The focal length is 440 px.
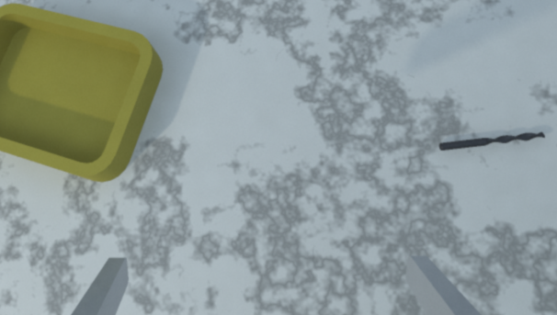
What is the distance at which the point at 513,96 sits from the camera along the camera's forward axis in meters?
0.26

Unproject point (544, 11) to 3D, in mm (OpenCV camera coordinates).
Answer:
(154, -85, 267)

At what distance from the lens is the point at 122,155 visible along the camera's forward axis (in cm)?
24.7

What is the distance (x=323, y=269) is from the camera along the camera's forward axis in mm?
241

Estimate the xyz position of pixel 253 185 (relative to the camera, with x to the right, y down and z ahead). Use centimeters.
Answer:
(-1.5, 1.6, 25.3)

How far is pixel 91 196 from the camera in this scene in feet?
0.84

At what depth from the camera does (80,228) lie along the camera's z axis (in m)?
0.25

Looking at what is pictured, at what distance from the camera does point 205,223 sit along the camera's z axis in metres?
0.25

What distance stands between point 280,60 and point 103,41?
113 millimetres

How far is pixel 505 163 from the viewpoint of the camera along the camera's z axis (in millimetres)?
249

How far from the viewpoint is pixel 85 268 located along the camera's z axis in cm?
24.7

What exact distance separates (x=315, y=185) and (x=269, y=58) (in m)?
0.08

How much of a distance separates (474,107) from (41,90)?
0.26 metres
